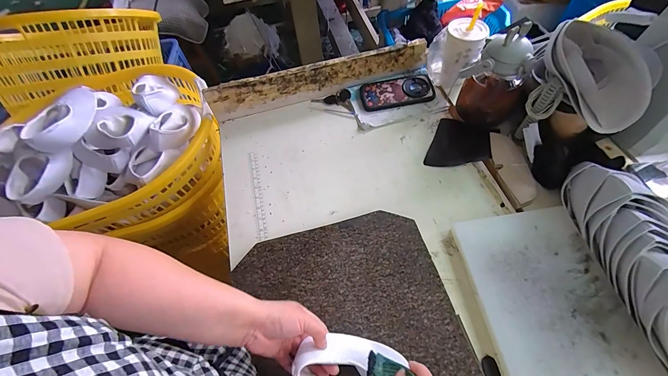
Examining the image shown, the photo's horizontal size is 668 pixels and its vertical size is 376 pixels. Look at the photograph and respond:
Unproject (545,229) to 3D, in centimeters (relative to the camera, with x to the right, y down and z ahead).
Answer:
(35.0, 6.9, 51.0)

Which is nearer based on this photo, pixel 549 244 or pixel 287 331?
pixel 287 331

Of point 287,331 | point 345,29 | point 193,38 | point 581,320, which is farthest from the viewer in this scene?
point 345,29

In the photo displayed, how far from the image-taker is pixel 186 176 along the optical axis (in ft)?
2.40

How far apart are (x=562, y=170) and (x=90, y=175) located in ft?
3.12

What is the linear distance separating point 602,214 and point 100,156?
0.93 m

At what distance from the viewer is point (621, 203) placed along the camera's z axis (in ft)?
1.50

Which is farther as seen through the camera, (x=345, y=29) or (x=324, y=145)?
(x=345, y=29)

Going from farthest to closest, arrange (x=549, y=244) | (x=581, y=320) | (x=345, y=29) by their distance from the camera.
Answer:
(x=345, y=29) → (x=549, y=244) → (x=581, y=320)

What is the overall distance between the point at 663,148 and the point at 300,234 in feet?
2.26

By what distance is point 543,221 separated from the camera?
0.52 m

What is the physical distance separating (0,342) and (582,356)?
586 millimetres

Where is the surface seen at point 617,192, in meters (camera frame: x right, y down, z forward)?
(0.433, 0.007, 0.471)

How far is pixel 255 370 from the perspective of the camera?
1.387ft

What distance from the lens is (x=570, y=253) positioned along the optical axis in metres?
0.48

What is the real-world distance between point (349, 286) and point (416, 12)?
4.335ft

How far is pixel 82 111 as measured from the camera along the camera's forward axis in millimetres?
660

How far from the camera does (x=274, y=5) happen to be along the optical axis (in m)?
2.03

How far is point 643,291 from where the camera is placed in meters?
0.41

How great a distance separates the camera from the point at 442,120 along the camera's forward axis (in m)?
0.69

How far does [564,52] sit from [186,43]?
6.700 ft

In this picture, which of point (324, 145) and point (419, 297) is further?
point (324, 145)

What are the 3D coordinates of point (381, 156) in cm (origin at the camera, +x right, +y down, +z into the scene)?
(10.1, -6.7, 65.3)
